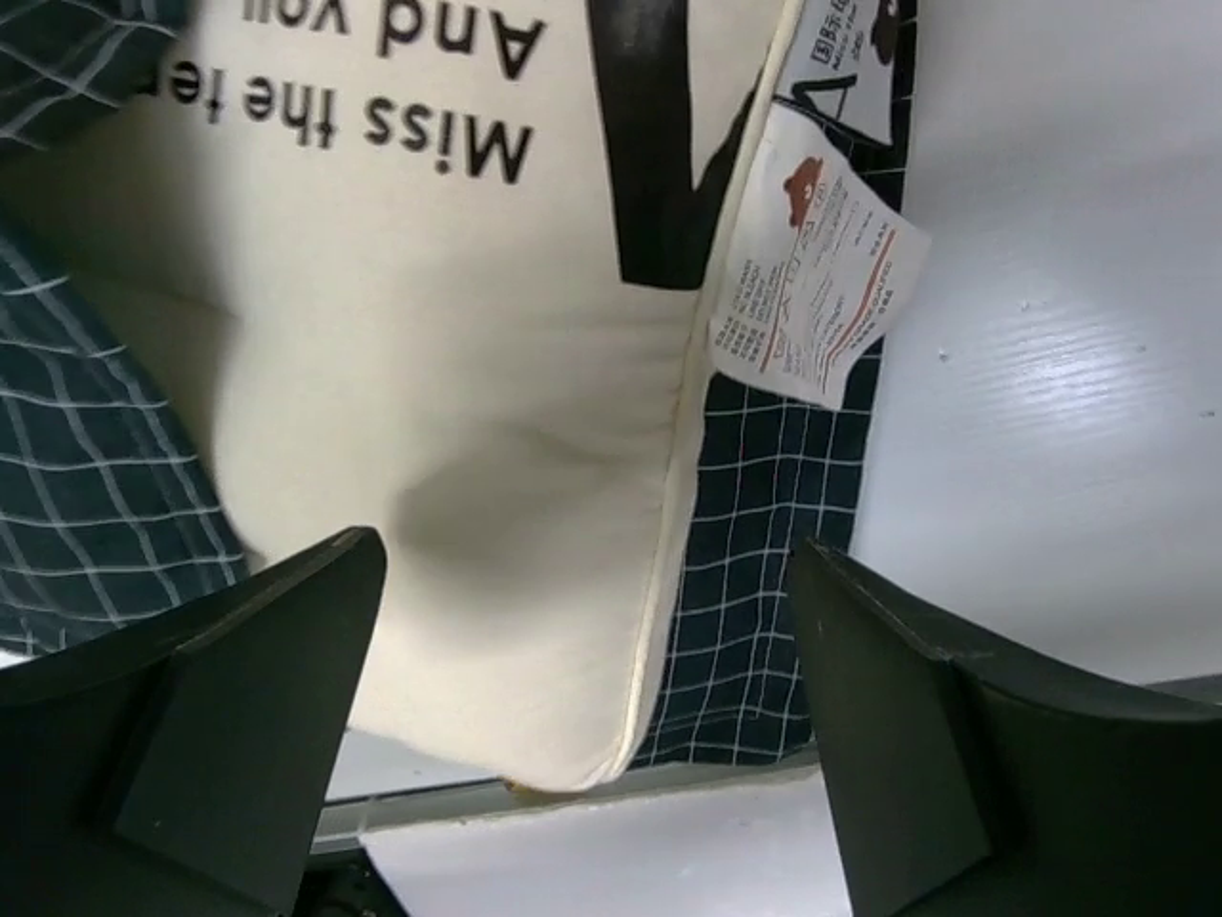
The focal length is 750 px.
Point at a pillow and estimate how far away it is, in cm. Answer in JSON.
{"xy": [396, 237], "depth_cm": 14.3}
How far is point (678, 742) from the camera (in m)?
0.283
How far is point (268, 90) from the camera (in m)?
0.138
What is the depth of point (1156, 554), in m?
0.237
